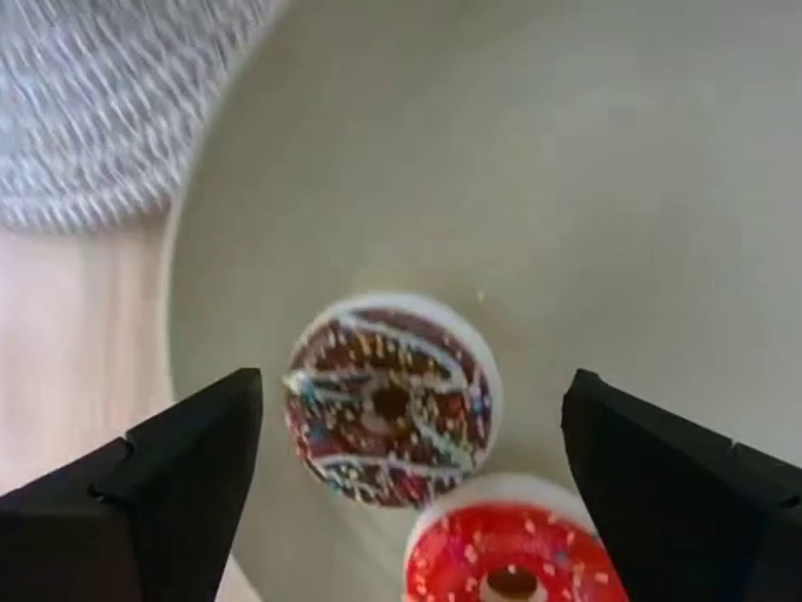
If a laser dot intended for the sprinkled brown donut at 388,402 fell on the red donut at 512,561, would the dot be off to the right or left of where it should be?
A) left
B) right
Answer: B
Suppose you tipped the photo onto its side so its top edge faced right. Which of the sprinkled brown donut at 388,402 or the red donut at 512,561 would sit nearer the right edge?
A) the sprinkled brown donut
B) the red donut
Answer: A
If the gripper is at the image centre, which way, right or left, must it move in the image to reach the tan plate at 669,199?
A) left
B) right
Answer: B
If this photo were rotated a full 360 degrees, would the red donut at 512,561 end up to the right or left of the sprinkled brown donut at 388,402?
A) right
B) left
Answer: A
